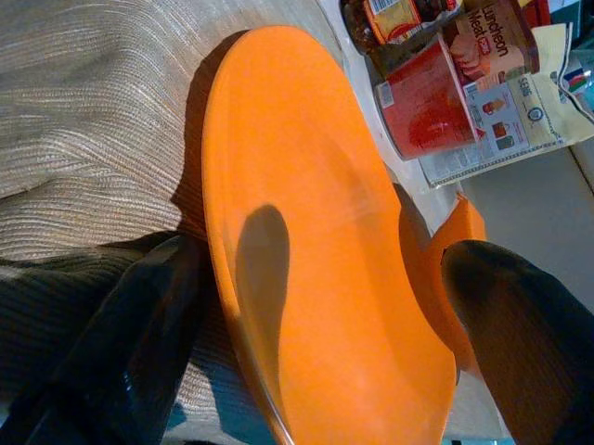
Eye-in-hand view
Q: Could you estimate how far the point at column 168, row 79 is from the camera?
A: 11.2 cm
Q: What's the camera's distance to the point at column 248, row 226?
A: 12.4 cm
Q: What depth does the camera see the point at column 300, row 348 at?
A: 13.6 cm
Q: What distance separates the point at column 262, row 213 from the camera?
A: 13.5 cm
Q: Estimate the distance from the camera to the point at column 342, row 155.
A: 22.4 cm
